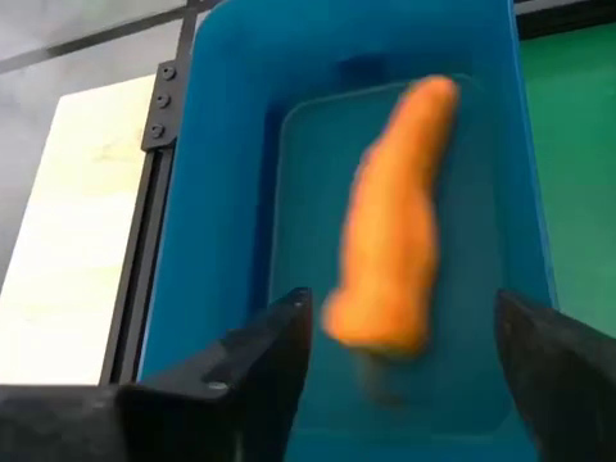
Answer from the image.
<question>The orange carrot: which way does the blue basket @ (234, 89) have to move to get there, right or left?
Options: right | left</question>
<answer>right</answer>
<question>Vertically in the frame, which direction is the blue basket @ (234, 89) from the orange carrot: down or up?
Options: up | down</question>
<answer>up</answer>
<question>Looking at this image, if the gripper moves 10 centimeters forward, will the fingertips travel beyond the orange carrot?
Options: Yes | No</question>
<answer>Yes</answer>
